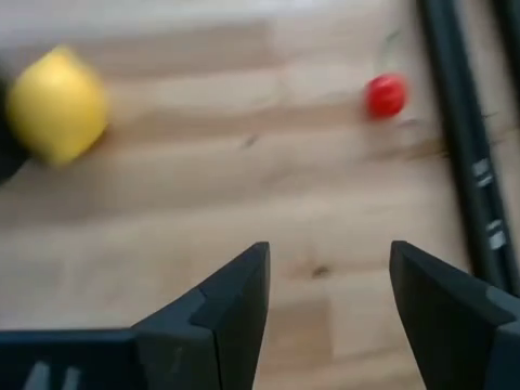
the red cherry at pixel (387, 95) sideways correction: right by 4 cm
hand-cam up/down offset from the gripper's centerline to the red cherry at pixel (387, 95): up by 4 cm
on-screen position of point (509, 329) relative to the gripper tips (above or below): below
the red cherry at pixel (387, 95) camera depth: 21 cm
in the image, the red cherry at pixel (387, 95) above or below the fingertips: above
